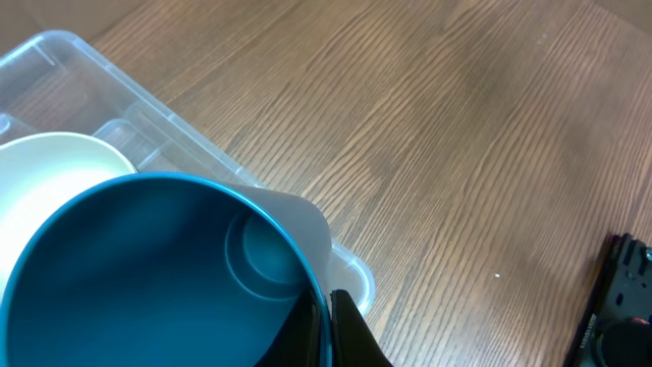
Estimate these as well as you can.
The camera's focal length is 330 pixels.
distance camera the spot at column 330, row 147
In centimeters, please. Approx. 44.7 centimeters.
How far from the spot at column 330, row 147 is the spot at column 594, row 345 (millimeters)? Approx. 380 millimeters.
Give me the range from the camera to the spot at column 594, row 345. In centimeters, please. Approx. 36.3 centimeters.
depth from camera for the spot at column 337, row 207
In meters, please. Approx. 0.421 meters.
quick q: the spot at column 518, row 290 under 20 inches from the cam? Yes.
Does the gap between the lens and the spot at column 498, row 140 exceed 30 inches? No.
